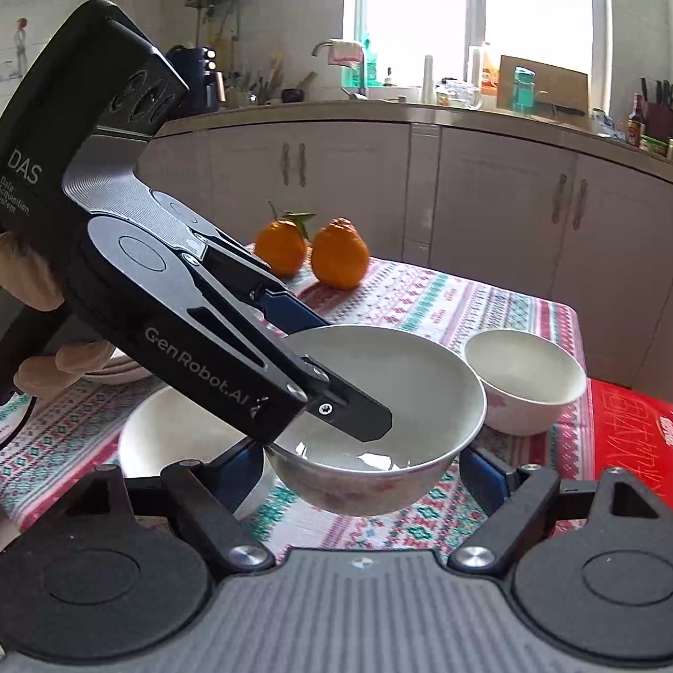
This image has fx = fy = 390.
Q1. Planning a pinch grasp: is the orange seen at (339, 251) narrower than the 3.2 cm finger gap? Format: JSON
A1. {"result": false}

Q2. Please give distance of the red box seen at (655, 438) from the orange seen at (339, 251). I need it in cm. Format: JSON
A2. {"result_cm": 43.3}

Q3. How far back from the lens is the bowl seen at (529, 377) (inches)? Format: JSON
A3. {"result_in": 13.2}

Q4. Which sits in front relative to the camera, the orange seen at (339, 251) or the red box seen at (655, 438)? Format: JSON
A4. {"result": "red box"}

